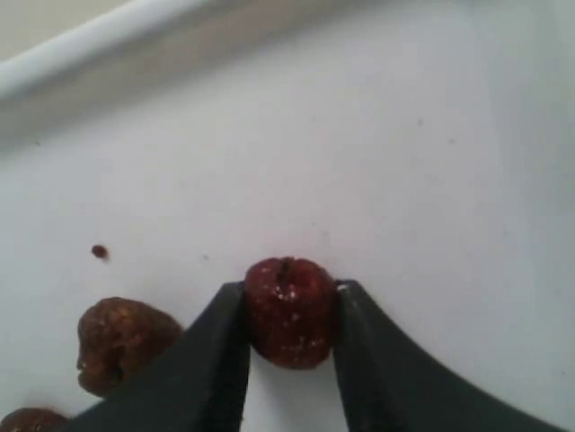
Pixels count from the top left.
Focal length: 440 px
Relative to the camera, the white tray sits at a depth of 4.2 inches.
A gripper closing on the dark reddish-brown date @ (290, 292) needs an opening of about 0.8 inches.
